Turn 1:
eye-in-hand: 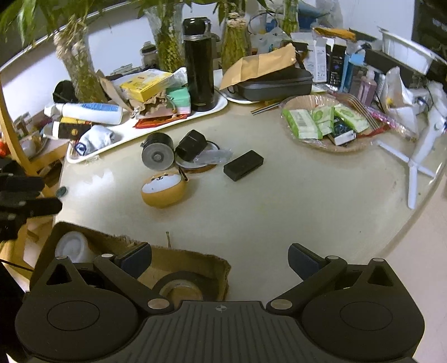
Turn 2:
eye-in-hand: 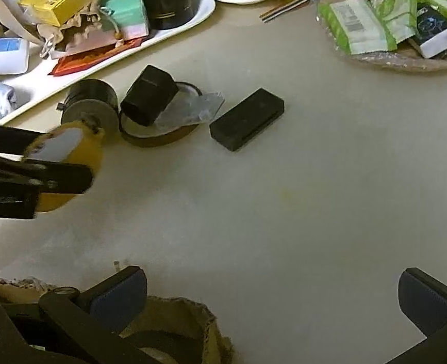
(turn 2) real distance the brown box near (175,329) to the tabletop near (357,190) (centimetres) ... 17
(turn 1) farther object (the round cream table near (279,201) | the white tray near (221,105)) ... white tray
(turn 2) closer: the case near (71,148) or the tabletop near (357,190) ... case
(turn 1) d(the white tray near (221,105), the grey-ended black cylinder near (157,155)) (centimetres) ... 24
